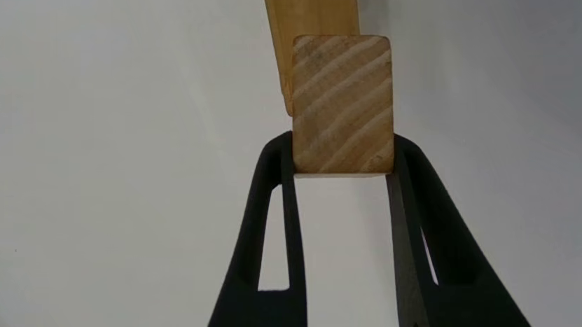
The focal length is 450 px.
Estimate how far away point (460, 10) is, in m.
0.180
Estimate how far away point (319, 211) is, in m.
0.255
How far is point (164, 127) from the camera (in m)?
0.240
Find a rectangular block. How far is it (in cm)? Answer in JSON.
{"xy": [343, 131], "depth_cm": 10.7}
